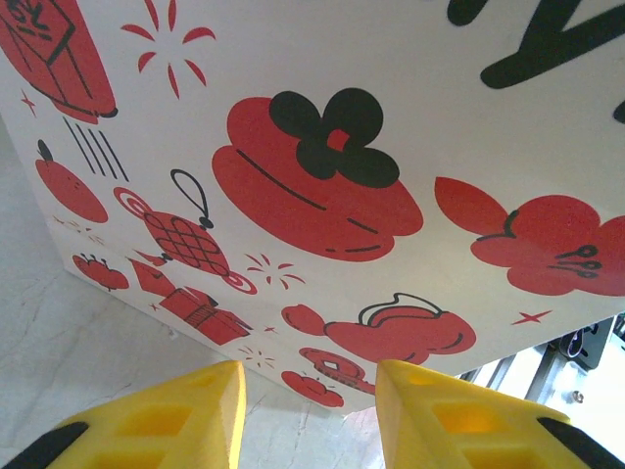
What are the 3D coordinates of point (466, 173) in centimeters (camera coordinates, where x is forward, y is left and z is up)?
(8.1, -3.2, 1.3)

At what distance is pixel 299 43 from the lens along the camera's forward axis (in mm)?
73

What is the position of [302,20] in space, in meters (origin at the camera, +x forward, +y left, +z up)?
(0.070, 0.002, 0.039)

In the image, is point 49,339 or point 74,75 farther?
point 49,339

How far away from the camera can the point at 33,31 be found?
0.096 m

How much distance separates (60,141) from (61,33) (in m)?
0.049

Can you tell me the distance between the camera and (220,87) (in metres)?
0.086

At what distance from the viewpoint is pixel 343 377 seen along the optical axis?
195 mm

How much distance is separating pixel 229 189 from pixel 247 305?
0.076 m

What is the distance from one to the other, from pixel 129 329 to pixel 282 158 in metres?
0.196

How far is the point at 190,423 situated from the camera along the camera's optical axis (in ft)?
0.207

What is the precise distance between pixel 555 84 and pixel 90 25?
9.6 cm

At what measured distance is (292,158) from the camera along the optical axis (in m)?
0.094

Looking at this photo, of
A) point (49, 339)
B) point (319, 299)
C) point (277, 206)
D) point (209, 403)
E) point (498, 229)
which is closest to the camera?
point (209, 403)

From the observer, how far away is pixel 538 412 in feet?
0.213

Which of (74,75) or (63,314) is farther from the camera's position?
(63,314)

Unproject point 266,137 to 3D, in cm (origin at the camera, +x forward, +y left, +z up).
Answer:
(9.2, 1.1, 2.3)

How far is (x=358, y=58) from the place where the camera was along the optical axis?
0.071m

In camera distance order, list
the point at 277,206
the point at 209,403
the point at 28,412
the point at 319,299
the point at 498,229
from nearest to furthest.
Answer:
the point at 209,403 → the point at 498,229 → the point at 277,206 → the point at 319,299 → the point at 28,412

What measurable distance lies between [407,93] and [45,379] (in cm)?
24.3

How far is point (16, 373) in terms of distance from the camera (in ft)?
0.683

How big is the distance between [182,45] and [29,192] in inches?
9.92
